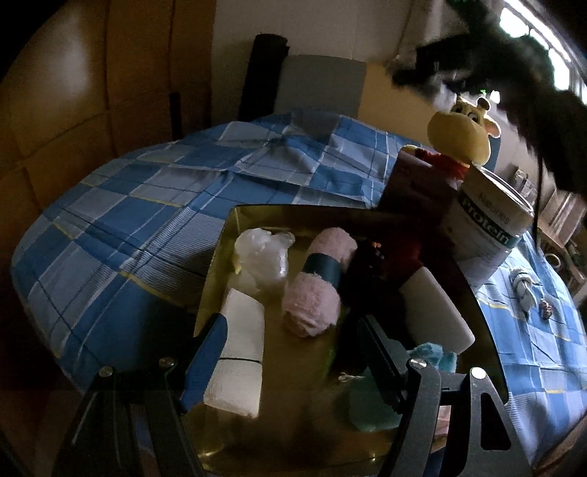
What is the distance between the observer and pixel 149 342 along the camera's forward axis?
0.18 m

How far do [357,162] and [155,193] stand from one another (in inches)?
19.06

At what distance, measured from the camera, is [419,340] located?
190 mm

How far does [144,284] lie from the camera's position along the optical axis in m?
0.23

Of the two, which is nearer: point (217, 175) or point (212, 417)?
point (212, 417)

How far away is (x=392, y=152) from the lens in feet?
1.91

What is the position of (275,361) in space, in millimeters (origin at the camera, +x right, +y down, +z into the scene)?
(-15, 96, 188)

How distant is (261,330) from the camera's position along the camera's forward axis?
7.64 inches

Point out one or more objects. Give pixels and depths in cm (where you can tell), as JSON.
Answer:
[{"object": "gold box", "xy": [235, 220], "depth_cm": 27.0}, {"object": "protein tub", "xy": [492, 224]}, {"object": "yellow plush toy", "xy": [464, 138], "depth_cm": 21.2}, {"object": "pink rolled towel", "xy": [317, 283], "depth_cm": 20.6}, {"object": "crumpled white plastic bag", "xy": [262, 257], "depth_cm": 22.3}]

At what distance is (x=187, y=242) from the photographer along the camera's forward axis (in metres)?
0.29

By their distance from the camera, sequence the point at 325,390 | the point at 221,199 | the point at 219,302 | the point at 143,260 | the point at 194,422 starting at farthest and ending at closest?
the point at 221,199 → the point at 143,260 → the point at 219,302 → the point at 325,390 → the point at 194,422

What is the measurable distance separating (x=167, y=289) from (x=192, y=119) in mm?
1168

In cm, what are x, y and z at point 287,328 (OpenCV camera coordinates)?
(-0.4, 7.1, 21.4)

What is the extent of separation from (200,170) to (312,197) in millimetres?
252

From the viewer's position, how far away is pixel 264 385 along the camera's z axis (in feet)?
0.56

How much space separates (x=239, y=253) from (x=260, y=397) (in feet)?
0.47

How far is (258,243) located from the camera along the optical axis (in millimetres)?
229

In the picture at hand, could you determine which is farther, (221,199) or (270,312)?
(221,199)
